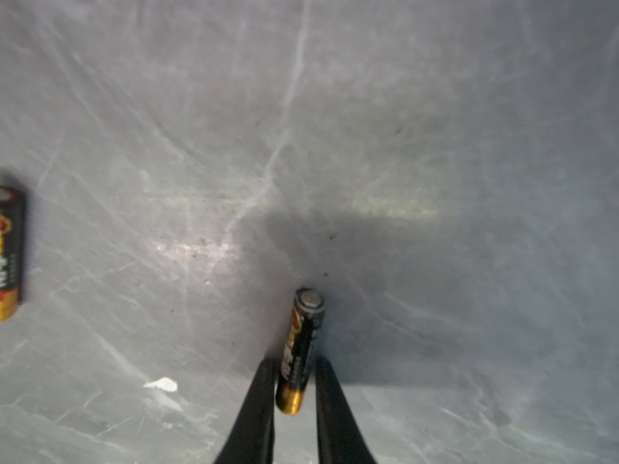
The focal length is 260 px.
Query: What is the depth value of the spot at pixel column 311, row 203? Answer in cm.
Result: 7.4 cm
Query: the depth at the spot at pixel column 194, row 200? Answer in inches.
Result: 2.9 in
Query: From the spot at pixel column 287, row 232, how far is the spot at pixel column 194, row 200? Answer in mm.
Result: 28 mm
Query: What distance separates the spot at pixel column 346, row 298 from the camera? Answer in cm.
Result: 8.5 cm
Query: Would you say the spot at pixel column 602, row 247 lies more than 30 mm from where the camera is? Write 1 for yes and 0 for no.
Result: 1
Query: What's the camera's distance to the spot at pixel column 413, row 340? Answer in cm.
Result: 9.2 cm
